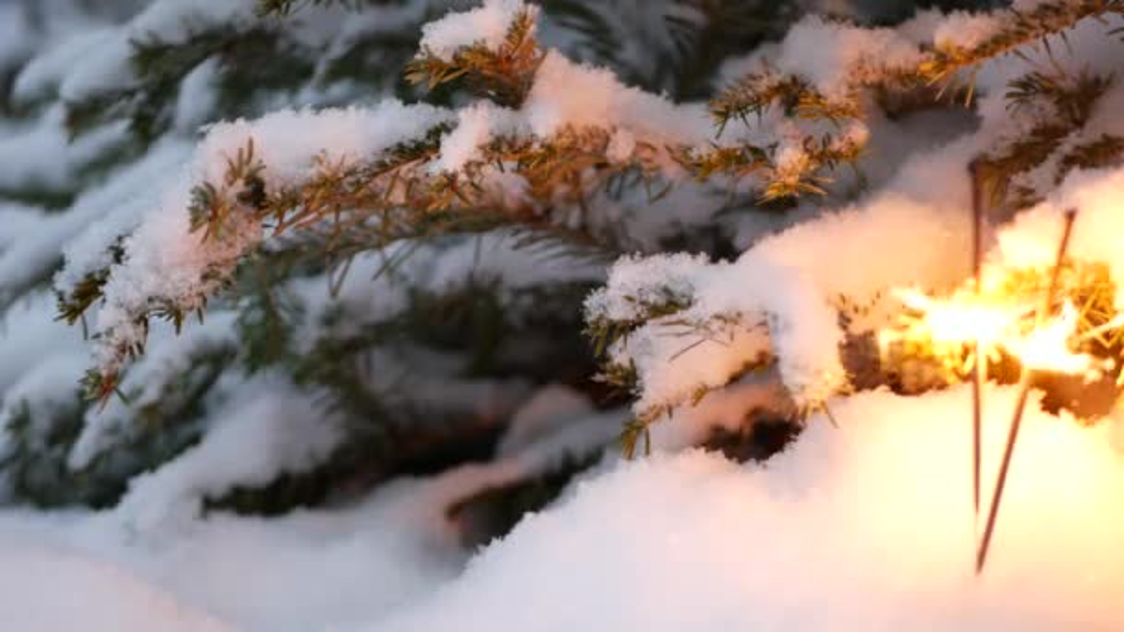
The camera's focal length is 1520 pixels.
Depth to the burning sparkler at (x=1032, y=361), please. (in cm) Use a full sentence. Looking through the camera, the burning sparkler at (x=1032, y=361) is about 53.5 centimetres away.
